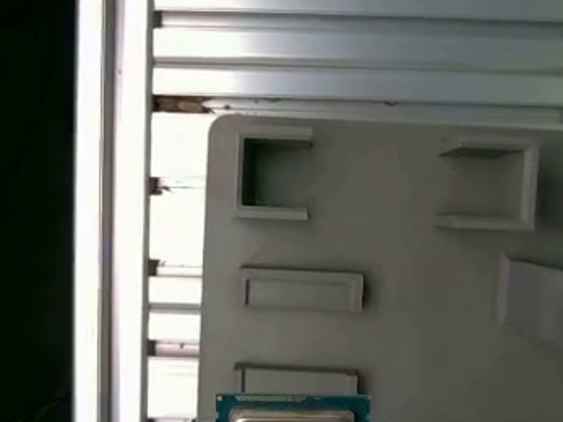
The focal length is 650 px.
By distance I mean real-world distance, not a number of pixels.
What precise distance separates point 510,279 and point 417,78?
0.342ft

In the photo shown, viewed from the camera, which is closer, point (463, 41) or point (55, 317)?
point (463, 41)

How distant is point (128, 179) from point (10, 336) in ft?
3.163

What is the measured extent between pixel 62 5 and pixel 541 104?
3.326 ft

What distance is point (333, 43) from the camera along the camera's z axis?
31.2 cm

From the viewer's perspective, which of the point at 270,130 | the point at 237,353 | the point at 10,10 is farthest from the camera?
the point at 10,10

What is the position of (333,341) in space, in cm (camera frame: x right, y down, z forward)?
(2.5, 6.2, 30.5)

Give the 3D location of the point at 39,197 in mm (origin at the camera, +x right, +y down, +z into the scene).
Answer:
(-433, -24, 1141)

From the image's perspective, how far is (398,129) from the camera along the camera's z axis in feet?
1.000

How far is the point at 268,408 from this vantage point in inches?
6.04

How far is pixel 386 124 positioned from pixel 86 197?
148 mm

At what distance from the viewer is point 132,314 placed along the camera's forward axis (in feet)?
1.027

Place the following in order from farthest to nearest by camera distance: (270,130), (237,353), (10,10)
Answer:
(10,10)
(237,353)
(270,130)

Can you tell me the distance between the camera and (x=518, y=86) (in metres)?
0.312

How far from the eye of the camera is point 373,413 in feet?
1.003

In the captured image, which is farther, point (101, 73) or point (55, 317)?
point (55, 317)

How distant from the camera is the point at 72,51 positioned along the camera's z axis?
3.731 ft

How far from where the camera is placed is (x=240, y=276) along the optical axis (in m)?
0.296

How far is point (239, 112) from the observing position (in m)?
0.315

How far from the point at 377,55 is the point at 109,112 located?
5.18 inches

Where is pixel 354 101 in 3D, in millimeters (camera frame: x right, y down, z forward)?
(35, -52, 313)

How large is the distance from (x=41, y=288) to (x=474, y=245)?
3.276 feet
